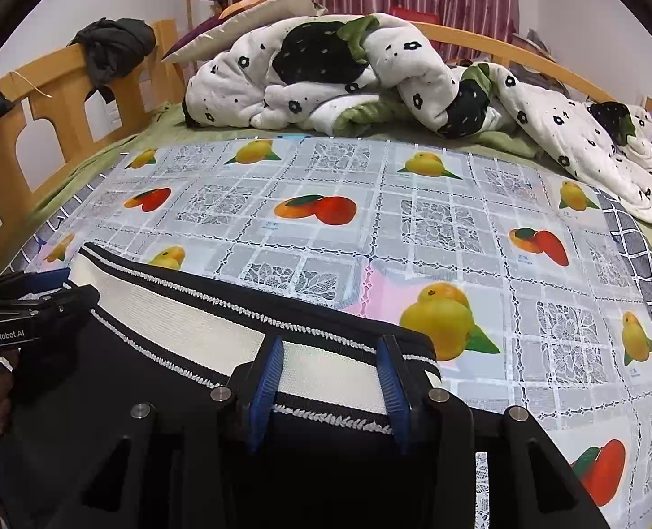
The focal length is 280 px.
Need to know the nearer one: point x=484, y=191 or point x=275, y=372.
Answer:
point x=275, y=372
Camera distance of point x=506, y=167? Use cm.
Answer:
about 33.5 centimetres
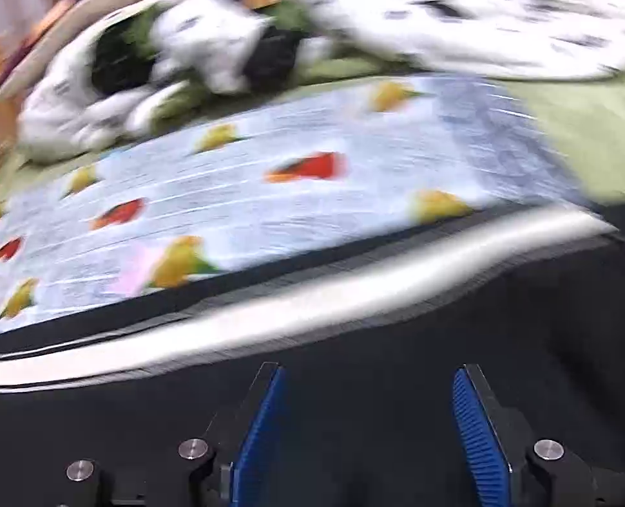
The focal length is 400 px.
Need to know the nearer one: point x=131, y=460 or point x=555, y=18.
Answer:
point x=131, y=460
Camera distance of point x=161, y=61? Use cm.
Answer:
about 57.4 centimetres
